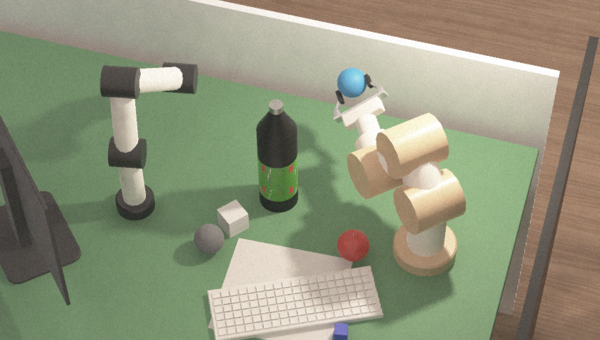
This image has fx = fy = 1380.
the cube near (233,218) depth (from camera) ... 304 cm
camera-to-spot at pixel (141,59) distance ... 346 cm
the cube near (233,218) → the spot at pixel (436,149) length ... 49 cm
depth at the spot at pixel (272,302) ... 293 cm
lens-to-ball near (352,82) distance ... 303 cm
